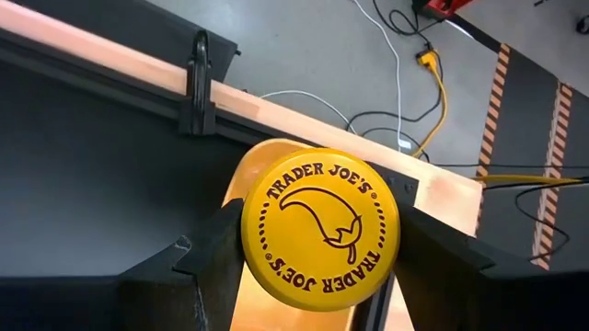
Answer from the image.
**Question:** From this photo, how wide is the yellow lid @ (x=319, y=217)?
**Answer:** 4.7 cm.

